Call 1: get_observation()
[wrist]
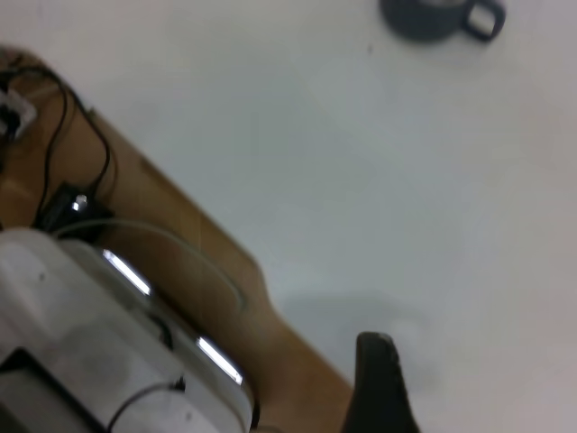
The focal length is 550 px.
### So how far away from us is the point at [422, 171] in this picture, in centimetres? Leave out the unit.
55.7

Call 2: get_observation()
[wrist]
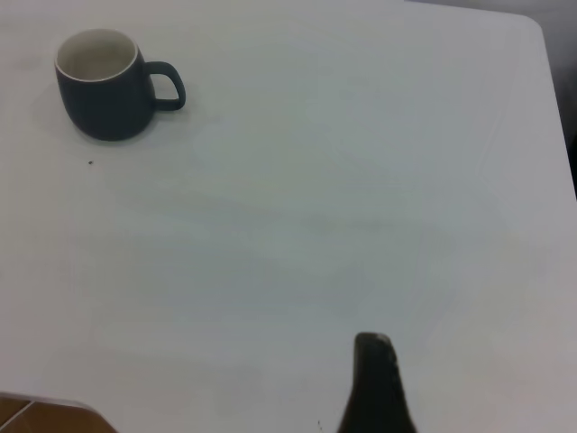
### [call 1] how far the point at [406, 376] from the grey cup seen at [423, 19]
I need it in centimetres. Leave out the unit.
33.9

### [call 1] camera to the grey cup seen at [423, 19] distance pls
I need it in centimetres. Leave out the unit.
51.2

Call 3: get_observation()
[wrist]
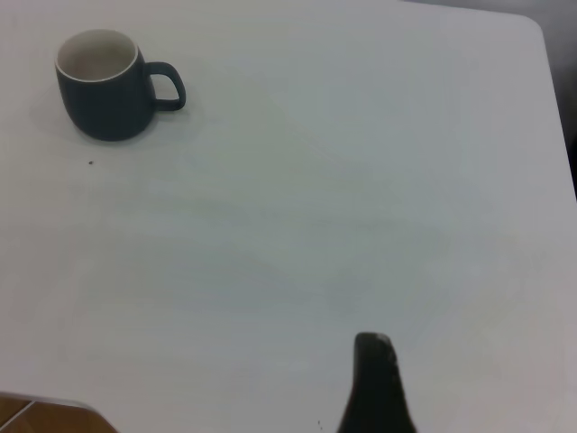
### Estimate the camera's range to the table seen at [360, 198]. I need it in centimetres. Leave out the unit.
57.9

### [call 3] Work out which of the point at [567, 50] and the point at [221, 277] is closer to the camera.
point at [221, 277]

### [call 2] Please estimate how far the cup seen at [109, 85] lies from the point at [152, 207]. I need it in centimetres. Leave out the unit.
12.6

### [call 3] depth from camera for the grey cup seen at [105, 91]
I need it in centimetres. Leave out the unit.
54.2

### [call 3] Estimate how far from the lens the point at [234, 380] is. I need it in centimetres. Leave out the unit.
47.6

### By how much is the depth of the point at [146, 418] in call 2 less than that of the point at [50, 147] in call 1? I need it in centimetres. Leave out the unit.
12.4

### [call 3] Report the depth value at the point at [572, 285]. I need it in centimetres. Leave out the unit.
53.3

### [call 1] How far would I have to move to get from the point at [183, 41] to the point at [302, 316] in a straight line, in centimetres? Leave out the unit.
31.0

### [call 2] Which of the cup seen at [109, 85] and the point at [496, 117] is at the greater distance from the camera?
point at [496, 117]

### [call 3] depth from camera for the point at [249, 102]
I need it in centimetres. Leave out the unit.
64.6

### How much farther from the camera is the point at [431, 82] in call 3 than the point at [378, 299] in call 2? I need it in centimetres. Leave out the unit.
15.3

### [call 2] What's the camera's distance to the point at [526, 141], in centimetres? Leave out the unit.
62.6

